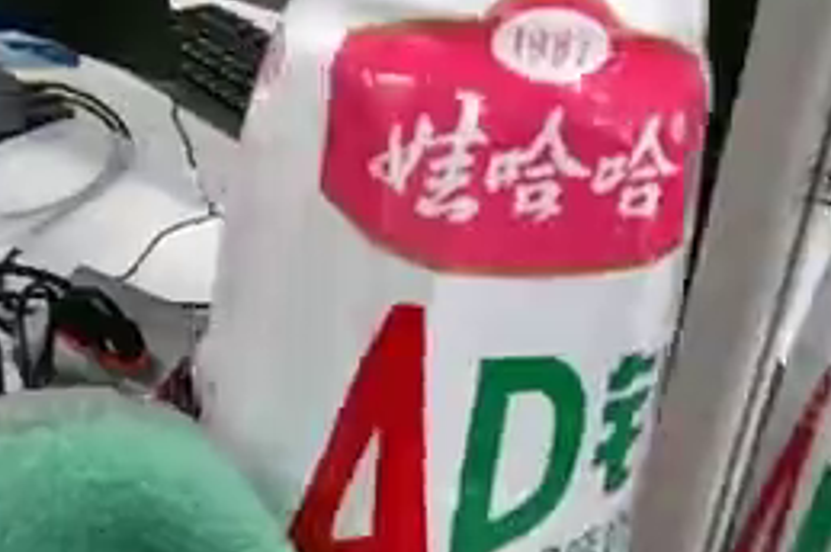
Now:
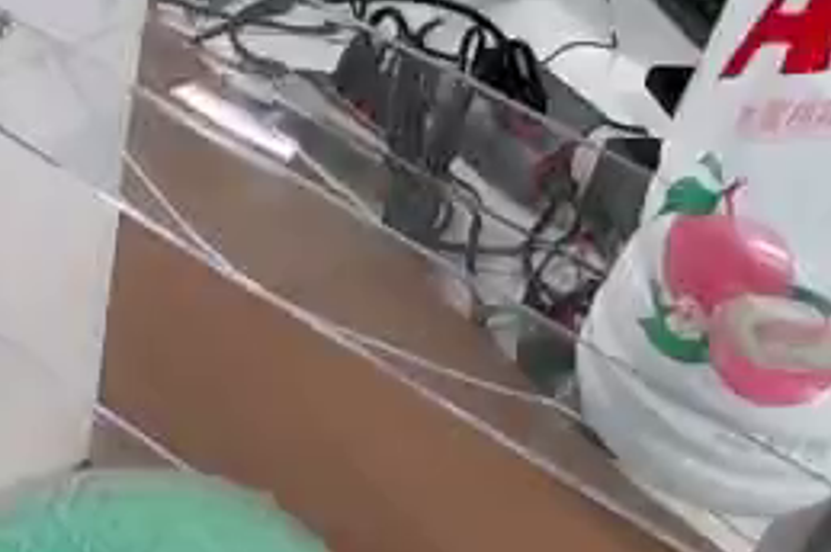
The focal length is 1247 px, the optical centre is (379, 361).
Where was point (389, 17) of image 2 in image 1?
out of view
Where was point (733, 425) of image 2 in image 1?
out of view
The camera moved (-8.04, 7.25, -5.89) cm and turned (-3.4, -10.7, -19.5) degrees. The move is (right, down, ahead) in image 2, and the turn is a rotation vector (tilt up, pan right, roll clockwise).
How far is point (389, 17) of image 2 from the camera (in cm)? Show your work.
In image 1: out of view, so can't triangulate
Depth by eye ~ 84.2 cm
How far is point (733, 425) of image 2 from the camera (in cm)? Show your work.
In image 1: out of view, so can't triangulate
Depth by eye ~ 24.0 cm
